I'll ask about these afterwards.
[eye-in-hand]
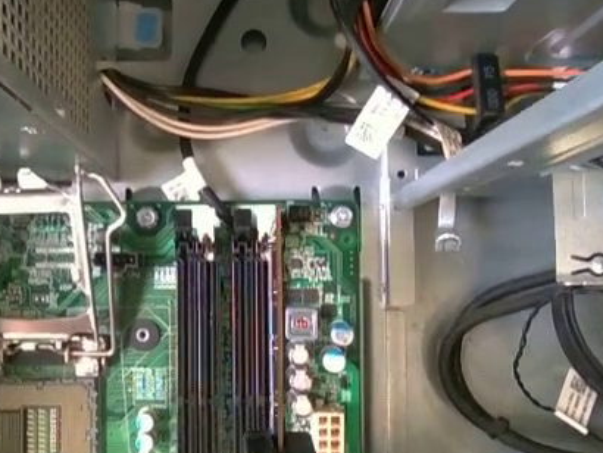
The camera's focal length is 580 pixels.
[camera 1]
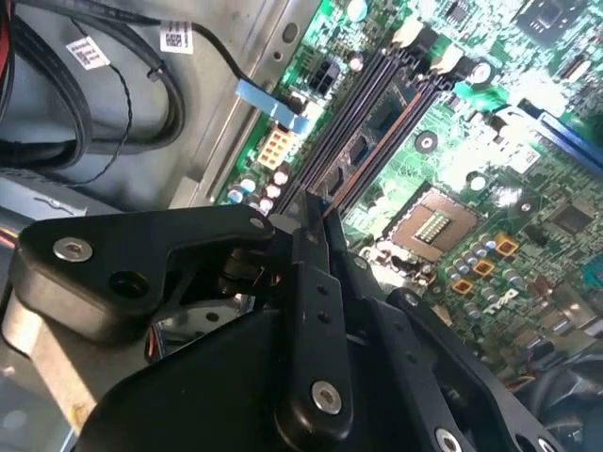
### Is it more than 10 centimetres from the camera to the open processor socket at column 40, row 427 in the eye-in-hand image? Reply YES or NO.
YES

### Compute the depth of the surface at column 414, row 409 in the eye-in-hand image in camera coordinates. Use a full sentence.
The surface at column 414, row 409 in the eye-in-hand image is at a depth of 22.9 centimetres.

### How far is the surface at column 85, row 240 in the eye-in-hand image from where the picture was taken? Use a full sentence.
Relative to the camera, the surface at column 85, row 240 in the eye-in-hand image sits at a depth of 18.8 centimetres.

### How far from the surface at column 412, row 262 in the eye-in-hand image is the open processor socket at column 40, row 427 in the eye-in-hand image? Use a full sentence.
The estimated distance from the surface at column 412, row 262 in the eye-in-hand image to the open processor socket at column 40, row 427 in the eye-in-hand image is 15.3 centimetres.

